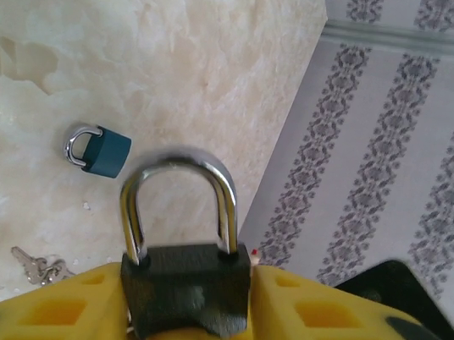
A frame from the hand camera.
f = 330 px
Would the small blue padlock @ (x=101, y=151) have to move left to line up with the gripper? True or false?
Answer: False.
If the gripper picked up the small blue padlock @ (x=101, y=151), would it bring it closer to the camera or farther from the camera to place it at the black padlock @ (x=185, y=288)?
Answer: Closer.
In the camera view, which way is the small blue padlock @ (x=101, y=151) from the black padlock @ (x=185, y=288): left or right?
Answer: Left.
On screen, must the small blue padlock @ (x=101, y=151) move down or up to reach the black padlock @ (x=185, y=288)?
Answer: Down.
